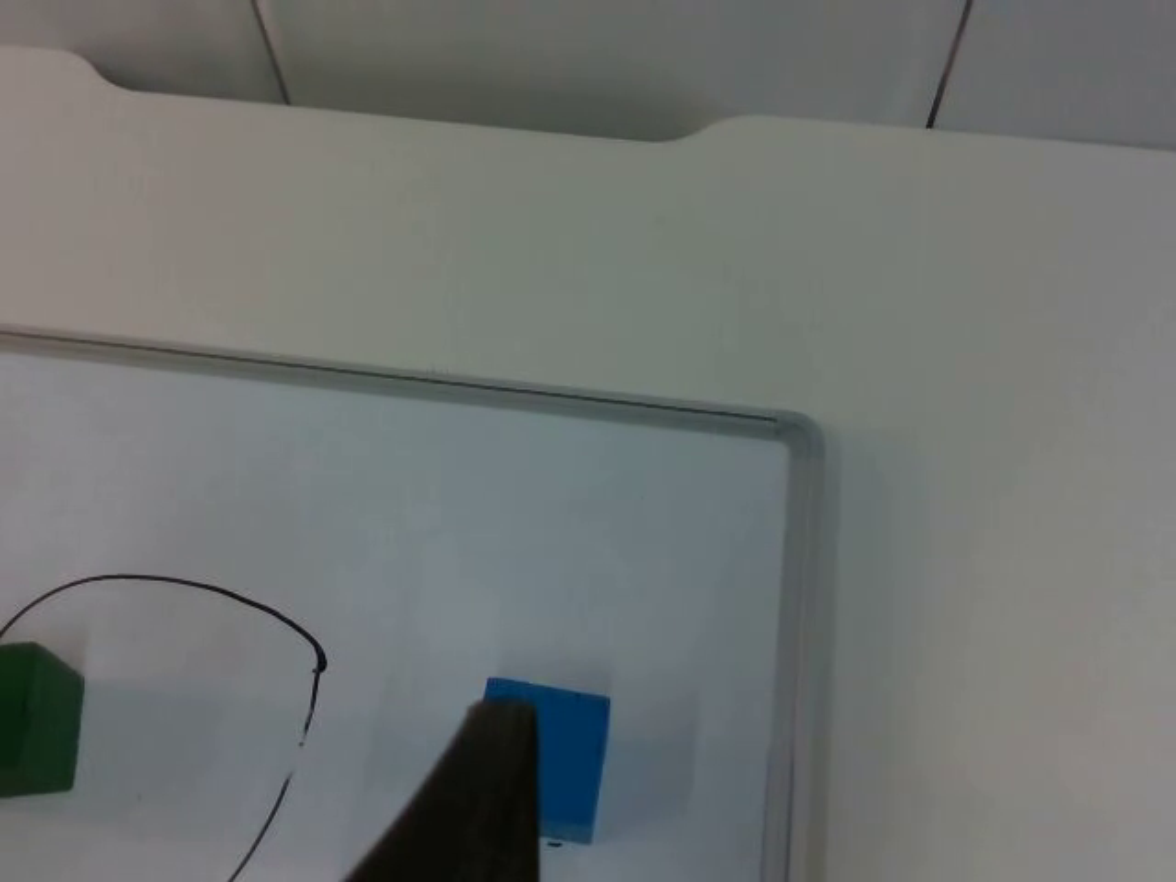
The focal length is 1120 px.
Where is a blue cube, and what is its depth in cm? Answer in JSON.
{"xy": [574, 717], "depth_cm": 43.2}
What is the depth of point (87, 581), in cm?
52.4
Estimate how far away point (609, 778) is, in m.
0.472
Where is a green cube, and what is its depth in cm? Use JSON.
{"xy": [43, 689], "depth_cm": 45.4}
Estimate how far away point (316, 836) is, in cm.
46.5
